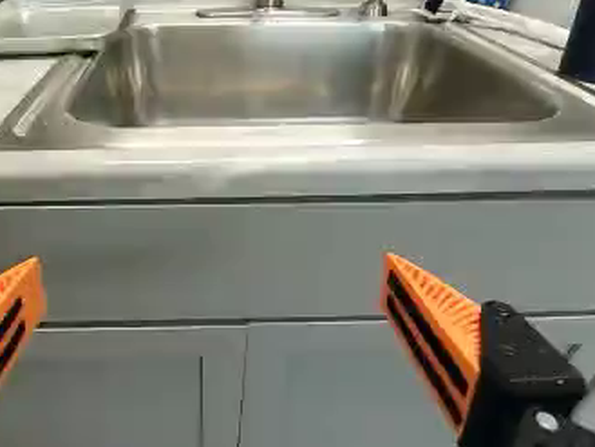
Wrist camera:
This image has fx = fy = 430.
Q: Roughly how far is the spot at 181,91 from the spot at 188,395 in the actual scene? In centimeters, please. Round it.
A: 50
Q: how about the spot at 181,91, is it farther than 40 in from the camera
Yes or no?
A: No
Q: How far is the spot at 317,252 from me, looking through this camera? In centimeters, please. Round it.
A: 43
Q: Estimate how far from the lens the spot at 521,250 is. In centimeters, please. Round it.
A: 48
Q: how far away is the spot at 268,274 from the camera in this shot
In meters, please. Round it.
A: 0.44
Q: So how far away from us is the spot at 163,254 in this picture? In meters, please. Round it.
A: 0.39
